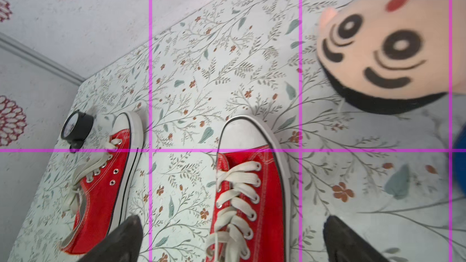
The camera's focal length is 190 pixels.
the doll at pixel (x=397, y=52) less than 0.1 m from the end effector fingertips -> No
